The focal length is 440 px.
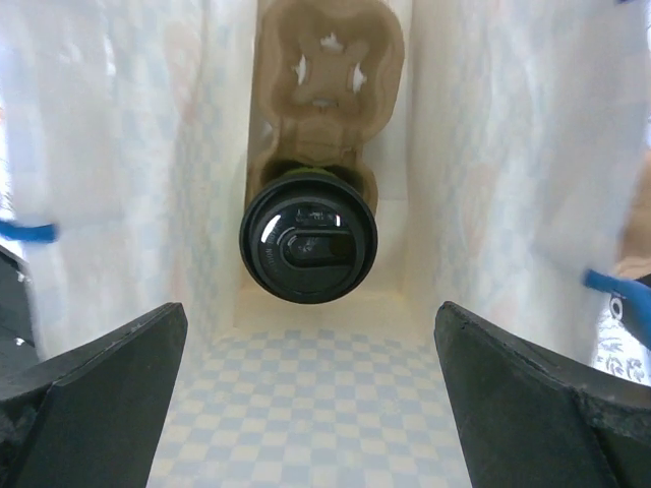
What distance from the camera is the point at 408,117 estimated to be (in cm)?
37.7

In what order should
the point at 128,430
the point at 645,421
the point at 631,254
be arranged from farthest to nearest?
the point at 631,254 → the point at 128,430 → the point at 645,421

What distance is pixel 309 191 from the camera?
265 mm

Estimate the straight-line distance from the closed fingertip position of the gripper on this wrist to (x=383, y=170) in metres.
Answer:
0.263

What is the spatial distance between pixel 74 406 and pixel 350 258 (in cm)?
20.6

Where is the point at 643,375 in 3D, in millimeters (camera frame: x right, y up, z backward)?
(323, -134, -453)

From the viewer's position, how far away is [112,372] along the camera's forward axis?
9.4 cm

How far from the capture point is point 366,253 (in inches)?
10.88

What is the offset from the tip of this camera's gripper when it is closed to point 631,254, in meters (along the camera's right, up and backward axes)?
(0.255, 0.011, -0.216)

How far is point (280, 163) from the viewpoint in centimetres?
32.8

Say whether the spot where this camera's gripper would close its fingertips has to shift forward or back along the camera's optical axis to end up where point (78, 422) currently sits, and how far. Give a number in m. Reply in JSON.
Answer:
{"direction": "back", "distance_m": 0.069}

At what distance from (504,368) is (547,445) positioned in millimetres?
20

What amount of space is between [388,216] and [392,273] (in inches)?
2.19

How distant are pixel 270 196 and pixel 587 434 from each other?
22.0 cm

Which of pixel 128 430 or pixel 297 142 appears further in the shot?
pixel 297 142

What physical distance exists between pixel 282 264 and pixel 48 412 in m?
0.203

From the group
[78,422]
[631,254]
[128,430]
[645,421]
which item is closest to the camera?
[645,421]

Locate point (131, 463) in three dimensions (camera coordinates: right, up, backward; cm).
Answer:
(-4.7, -5.3, -10.4)

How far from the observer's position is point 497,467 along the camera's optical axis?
0.324ft

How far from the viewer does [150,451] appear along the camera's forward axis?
4.56 inches

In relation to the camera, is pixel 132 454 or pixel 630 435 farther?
pixel 132 454

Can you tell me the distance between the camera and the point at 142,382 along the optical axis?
110 mm

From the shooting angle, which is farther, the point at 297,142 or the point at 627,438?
the point at 297,142

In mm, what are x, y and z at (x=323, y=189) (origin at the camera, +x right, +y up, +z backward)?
(-1, 33, -265)

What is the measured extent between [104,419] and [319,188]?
194 mm

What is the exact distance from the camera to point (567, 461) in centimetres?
7.2

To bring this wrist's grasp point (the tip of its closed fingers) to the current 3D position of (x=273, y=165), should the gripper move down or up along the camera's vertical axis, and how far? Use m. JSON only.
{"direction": "up", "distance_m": 0.079}
